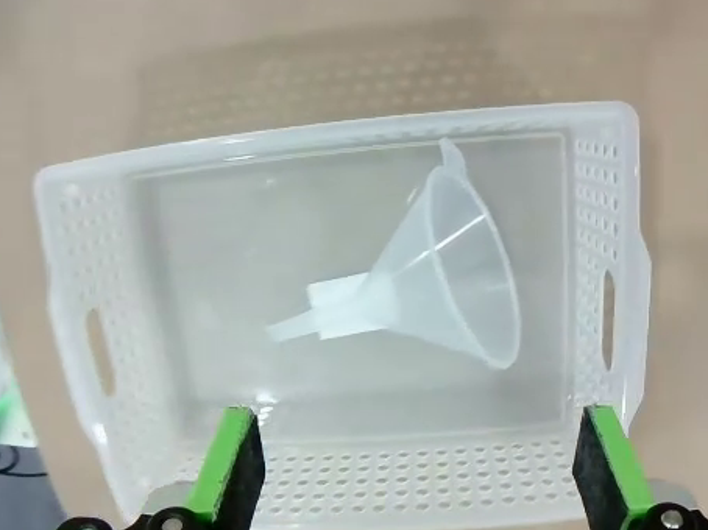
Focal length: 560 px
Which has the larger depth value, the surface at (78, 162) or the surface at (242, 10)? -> I think the surface at (242, 10).
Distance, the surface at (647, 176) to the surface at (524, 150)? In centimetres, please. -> Looks like 7.6 cm.
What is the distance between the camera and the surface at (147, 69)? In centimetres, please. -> 31.2 cm, roughly.
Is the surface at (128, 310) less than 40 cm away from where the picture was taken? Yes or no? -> Yes.
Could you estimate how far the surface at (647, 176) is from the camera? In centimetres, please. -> 29.4 cm.
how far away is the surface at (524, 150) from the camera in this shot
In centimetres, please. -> Maybe 29.9 cm.
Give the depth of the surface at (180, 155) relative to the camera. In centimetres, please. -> The camera is 24.8 cm from the surface at (180, 155).
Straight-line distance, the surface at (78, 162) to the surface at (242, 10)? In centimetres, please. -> It comes to 12.6 cm.
